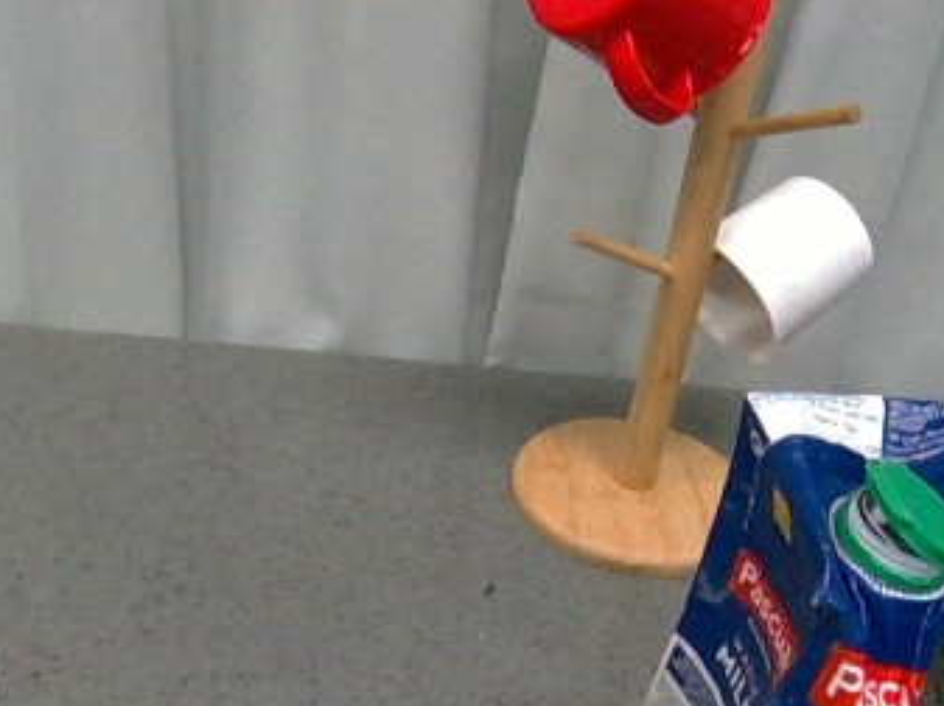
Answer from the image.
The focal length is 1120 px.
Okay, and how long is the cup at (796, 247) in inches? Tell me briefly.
4 inches.
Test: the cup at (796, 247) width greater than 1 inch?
Yes
